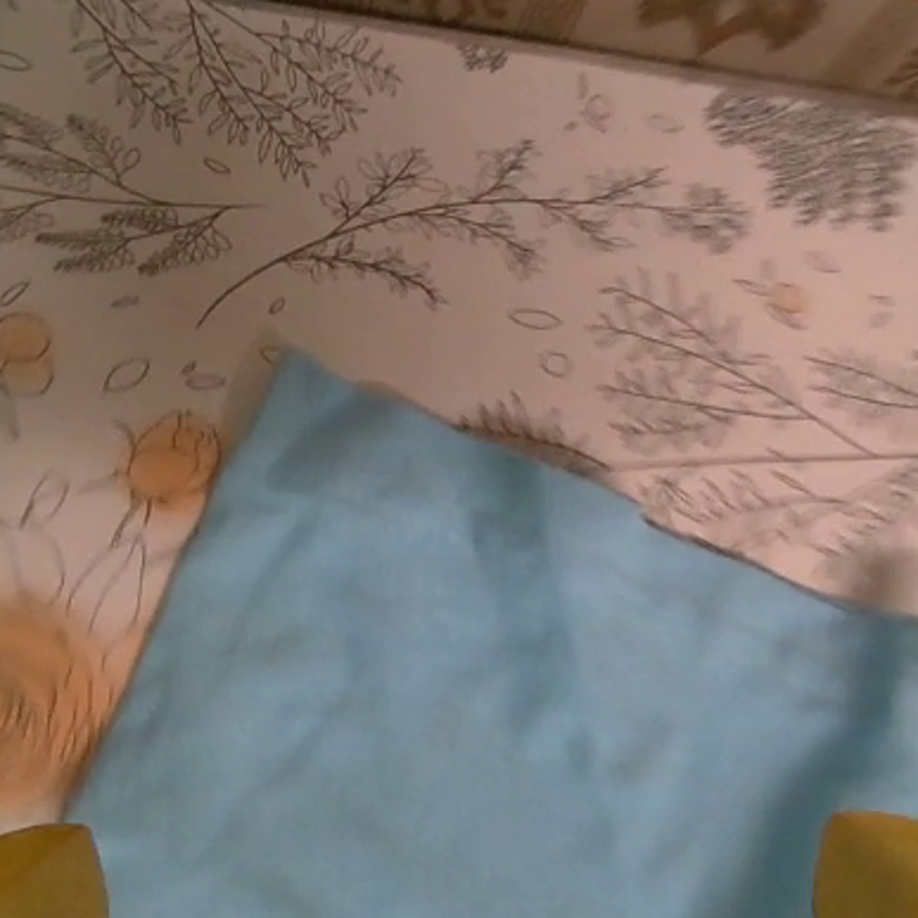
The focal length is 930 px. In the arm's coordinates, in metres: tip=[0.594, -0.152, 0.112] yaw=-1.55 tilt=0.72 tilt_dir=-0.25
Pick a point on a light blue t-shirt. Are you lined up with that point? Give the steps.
Light blue t-shirt: at (473, 769)
Spot straight below the gripper: (353, 808)
Error right in the picture ≈ 0.024 m
Error up in the picture ≈ 0.006 m
Picture right, in the arm's axes = (cos(yaw), sin(yaw)) = (cos(-1.55), sin(-1.55)) = (0.021, -1.000)
Picture up, in the arm's axes = (-sin(yaw), cos(yaw)) = (1.000, 0.021)
Move = error right × picture right + error up × picture up = 0.024 × (0.021, -1.000) + 0.006 × (1.000, 0.021) = (0.007, -0.024) m
Goal = tip + move = (0.594, -0.152) + (0.007, -0.024) = (0.601, -0.176) m
Distance to move = √(0.007² + (-0.024)²) = 0.025 m
Lined up (within 0.02 m)? 0.025 ≥ 0.02, so no
